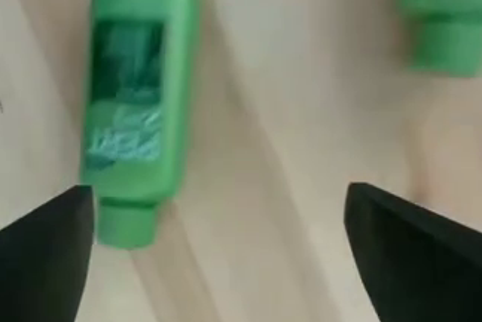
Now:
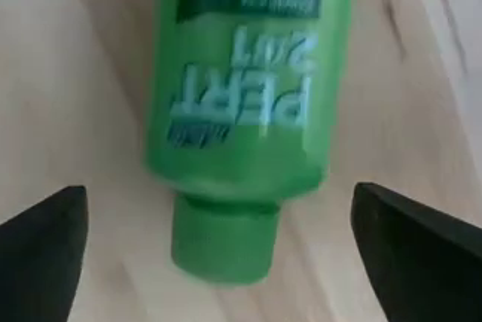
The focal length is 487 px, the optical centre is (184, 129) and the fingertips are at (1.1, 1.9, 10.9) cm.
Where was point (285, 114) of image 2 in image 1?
[145, 153]
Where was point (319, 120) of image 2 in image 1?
[166, 156]
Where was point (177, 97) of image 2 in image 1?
[89, 143]
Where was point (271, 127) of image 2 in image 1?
[137, 160]
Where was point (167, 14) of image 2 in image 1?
[87, 98]
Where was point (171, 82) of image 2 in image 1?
[87, 135]
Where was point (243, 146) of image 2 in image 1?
[124, 171]
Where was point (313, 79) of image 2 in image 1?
[160, 133]
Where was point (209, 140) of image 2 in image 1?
[106, 168]
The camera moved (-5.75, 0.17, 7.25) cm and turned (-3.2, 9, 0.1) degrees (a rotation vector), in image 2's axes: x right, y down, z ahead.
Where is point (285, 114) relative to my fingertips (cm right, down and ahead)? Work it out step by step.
Match in image 1: (145, 153)
Lens distortion: small
Without the rotation = (145, 153) rotated by (3.2, -9, -0.1) degrees = (66, 126)
Shift in x = 66 - 285 = -219 px
Pixels from centre = 66 - 184 = -118 px
Depth = (focal length * move right - pixels from centre * move ahead) / shift = (487 * (-5.75) - (-118) * 7.25) / (-219) = (-2800.25 - (-855.5)) / (-219) = -1944.75 / (-219) = 8.9 cm
Right of the camera = (x - centre x) * depth / focal length = (285 - 184) * 8.9 / 487 = 1.8 cm
Down from the camera = (y - centre y) * depth / focal length = (114 - 129) * 8.9 / 487 = -0.3 cm
From the fingertips = (right, down, depth) - fingertips = (1.8, -0.3, 8.9) - (1.1, 1.9, 10.9) = (0.7, -2.2, -2.0) cm
Would closing now pinch that exact spot? no
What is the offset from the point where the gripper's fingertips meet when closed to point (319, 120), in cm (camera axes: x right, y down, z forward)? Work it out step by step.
Match in image 1: (166, 156)
Lens distortion: small
Without the rotation = (166, 156) rotated by (3.2, -9, -0.1) degrees = (88, 129)
Shift in x = 88 - 319 = -231 px
Pixels from centre = 88 - 184 = -96 px
Depth = (focal length * move right - pixels from centre * move ahead) / shift = (487 * (-5.75) - (-96) * 7.25) / (-231) = (-2800.25 - (-696)) / (-231) = -2104.25 / (-231) = 9.1 cm
Right of the camera = (x - centre x) * depth / focal length = (319 - 184) * 9.1 / 487 = 2.5 cm
Down from the camera = (y - centre y) * depth / focal length = (120 - 129) * 9.1 / 487 = -0.2 cm
From the fingertips = (right, down, depth) - fingertips = (2.5, -0.2, 9.1) - (1.1, 1.9, 10.9) = (1.4, -2.1, -1.8) cm
Would closing now pinch that exact spot? no
